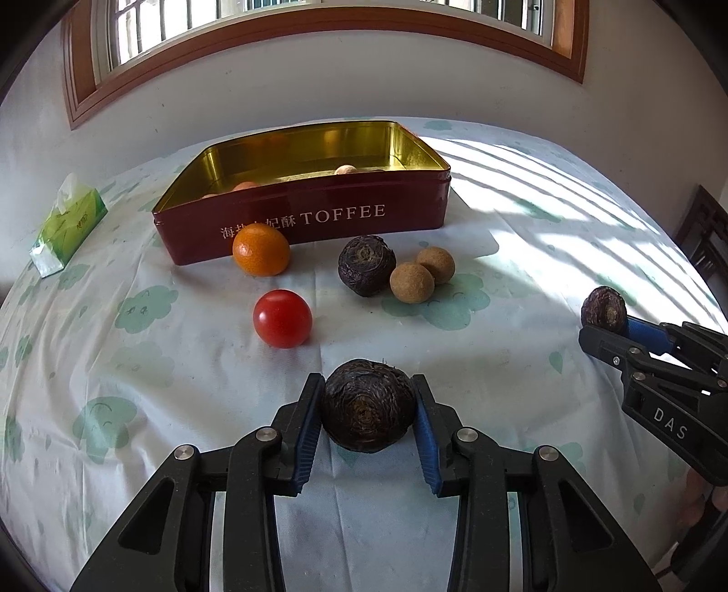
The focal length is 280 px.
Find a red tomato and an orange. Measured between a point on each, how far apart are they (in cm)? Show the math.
Red tomato: pixel (281, 315), depth ≈ 12.8 cm
Orange: pixel (261, 251), depth ≈ 15.9 cm
Gap across the image ≈ 4.4 cm
Depth gap = 15.9 - 12.8 = 3.1 cm
Distance = √(gap across the image² + depth gap²) = √(4.4² + 3.1²) = 5.4 cm
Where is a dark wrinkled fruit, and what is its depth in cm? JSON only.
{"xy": [367, 405], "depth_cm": 9.7}
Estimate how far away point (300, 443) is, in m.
0.07
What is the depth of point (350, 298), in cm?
16.7
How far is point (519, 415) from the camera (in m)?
0.12
